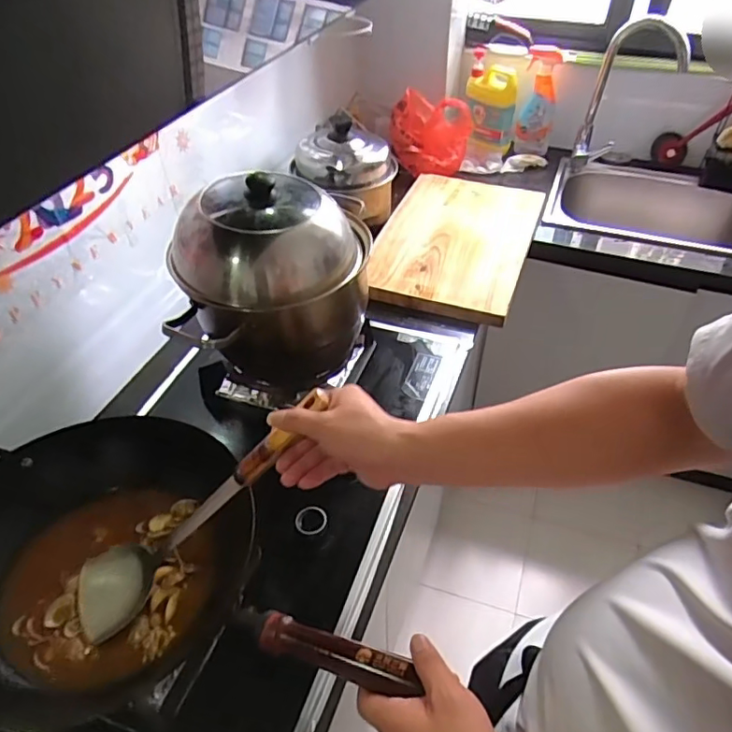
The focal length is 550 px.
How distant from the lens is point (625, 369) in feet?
1.478

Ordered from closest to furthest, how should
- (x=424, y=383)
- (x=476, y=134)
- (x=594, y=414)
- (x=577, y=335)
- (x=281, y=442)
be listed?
1. (x=594, y=414)
2. (x=281, y=442)
3. (x=424, y=383)
4. (x=577, y=335)
5. (x=476, y=134)

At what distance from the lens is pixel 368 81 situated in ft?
5.326

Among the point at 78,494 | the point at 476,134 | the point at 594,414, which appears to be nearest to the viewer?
the point at 594,414

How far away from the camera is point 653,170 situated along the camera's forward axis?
1.566 meters

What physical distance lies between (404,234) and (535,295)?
14.97 inches

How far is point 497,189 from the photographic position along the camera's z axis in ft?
4.705

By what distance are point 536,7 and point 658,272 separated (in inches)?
54.01

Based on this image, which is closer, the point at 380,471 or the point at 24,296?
the point at 380,471

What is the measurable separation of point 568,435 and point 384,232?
2.897 ft

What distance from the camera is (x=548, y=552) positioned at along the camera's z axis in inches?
59.49

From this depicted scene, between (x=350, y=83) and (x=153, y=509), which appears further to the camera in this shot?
(x=350, y=83)

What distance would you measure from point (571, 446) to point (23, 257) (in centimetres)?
70.0

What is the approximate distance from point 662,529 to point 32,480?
1.523m

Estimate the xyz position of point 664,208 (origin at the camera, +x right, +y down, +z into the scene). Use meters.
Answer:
(0.863, -0.453, 1.567)

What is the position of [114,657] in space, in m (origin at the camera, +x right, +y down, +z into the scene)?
(-0.252, 0.294, 0.559)

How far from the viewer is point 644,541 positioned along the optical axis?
1.482m

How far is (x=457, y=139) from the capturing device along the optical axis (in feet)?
4.860

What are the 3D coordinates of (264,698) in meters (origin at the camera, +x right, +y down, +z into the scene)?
(-0.112, 0.369, 0.603)

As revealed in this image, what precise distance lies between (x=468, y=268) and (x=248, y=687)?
2.980 ft

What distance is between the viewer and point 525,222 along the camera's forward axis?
1.359 meters

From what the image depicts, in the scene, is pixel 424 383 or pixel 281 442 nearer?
pixel 281 442

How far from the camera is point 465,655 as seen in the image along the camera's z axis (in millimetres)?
1372
